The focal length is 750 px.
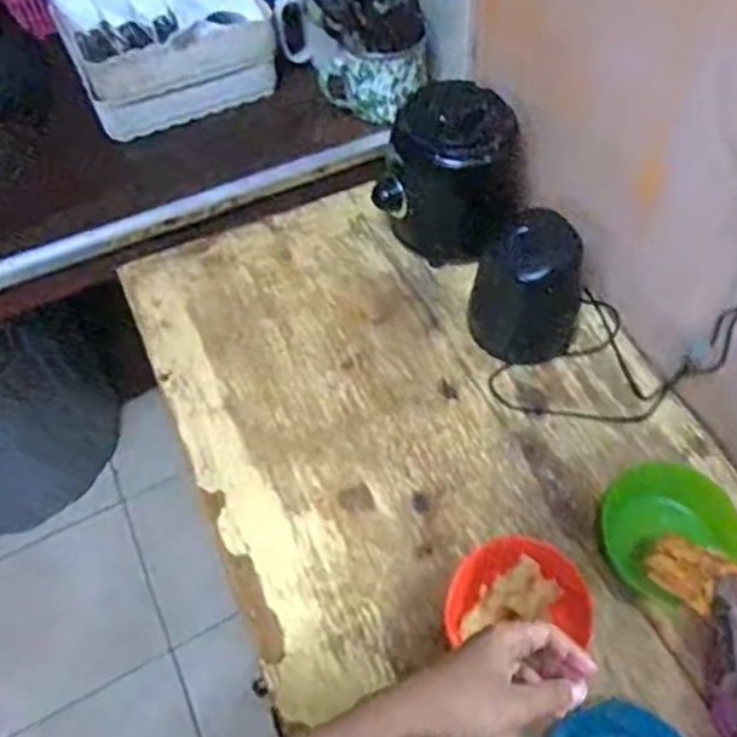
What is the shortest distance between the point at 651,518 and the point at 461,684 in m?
0.270

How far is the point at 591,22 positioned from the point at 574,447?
15.17 inches

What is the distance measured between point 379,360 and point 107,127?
43.6 centimetres

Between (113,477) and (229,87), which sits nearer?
(229,87)

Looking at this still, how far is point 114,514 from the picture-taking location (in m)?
1.525

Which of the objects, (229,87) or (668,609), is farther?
(229,87)

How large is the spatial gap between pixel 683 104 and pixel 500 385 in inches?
12.61

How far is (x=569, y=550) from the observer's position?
651mm

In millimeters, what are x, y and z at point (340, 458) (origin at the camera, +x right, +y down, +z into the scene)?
(-20, 79, 715)

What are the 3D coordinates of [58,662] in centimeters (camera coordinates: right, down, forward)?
(-50.5, 48.4, 141.7)

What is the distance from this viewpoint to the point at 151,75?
0.869 m

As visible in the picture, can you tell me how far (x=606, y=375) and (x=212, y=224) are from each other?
46.8cm

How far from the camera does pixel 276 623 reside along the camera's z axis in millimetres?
641

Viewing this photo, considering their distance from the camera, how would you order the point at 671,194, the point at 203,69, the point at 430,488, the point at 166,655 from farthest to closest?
the point at 166,655 > the point at 203,69 > the point at 430,488 > the point at 671,194

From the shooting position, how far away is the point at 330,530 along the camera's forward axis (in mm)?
681

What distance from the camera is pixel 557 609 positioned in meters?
0.592

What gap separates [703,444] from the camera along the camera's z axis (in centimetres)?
68.7

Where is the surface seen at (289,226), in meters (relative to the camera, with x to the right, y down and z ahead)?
(-0.085, -0.166, 0.870)

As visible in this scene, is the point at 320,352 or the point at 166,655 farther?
the point at 166,655

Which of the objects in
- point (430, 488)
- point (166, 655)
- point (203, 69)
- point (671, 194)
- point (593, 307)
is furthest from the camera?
point (166, 655)

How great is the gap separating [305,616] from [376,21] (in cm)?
59.3

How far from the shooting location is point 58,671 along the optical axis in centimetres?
141.0

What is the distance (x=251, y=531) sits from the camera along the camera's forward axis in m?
0.682
